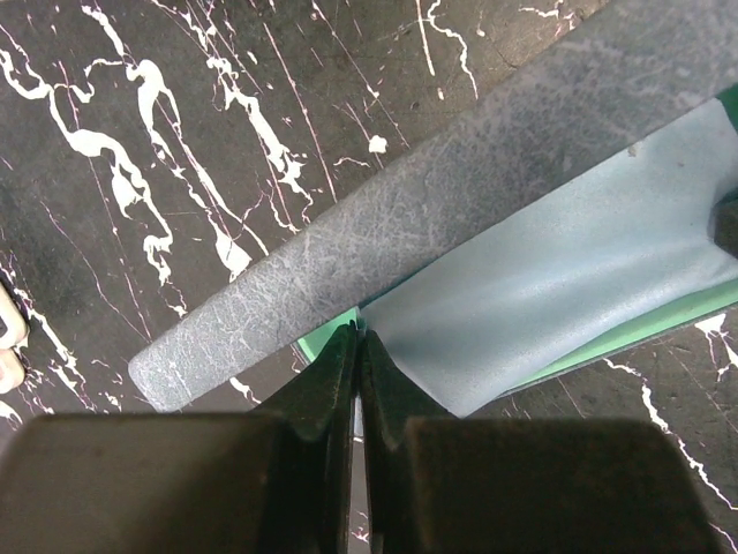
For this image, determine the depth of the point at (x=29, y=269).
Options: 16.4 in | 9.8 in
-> 9.8 in
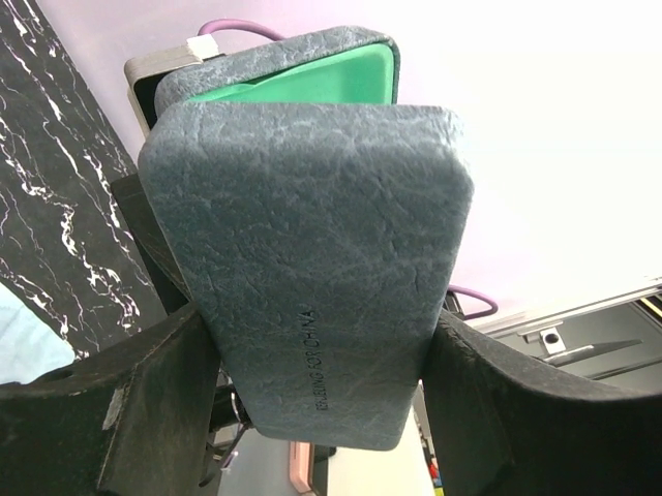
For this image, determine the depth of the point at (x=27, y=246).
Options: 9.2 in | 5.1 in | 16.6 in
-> 16.6 in
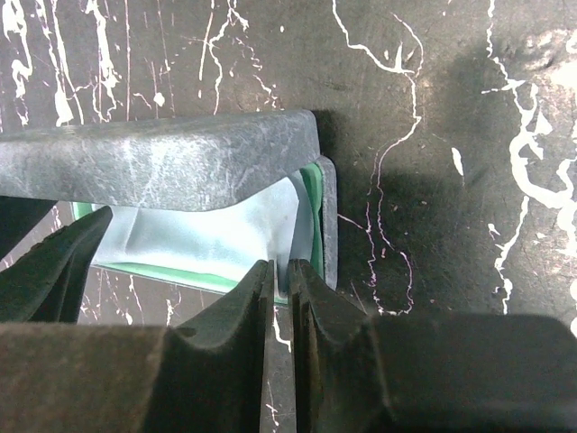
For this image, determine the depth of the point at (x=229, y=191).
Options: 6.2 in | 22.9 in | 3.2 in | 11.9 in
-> 3.2 in
